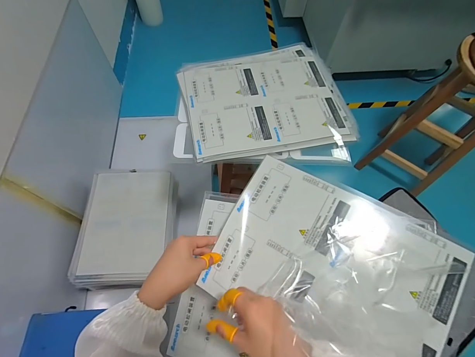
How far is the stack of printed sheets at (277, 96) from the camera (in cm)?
64.2
